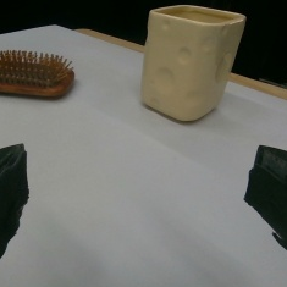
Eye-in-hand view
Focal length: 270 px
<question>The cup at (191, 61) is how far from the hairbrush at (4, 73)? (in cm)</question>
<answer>Approximately 23.4 cm.</answer>
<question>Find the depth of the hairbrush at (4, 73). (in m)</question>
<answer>Approximately 0.325 m.</answer>
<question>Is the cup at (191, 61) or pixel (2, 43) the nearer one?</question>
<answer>The nearer one is the cup at (191, 61).</answer>
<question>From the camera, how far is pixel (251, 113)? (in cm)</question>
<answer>Maybe 35.9 cm.</answer>
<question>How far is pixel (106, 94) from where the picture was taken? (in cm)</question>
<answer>Estimated at 35.9 cm.</answer>
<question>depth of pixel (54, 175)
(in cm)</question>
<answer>Maybe 22.4 cm.</answer>
